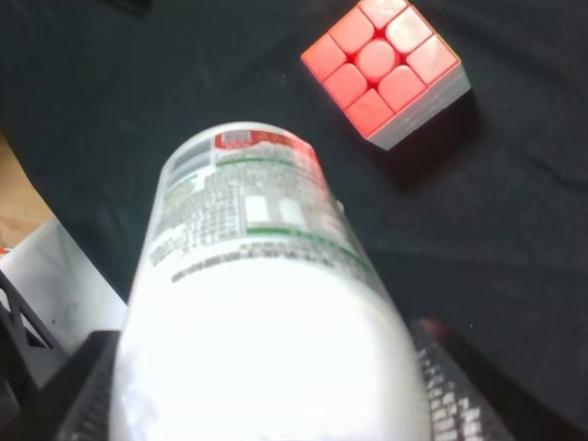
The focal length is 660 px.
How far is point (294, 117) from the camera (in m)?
0.398
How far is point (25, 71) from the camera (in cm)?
48.0
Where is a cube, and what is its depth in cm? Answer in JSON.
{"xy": [387, 70], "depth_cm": 31.9}
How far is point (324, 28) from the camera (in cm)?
39.1
